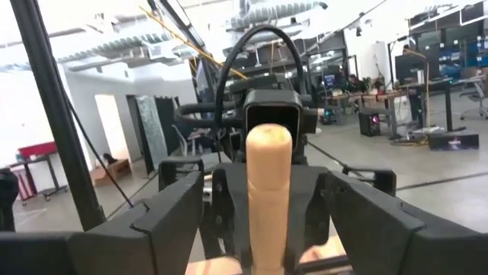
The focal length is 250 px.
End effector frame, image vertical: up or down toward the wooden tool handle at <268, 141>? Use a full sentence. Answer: Judging by the wrist camera, the tool tip reaches alignment with the wooden tool handle at <268, 141> by moving up.
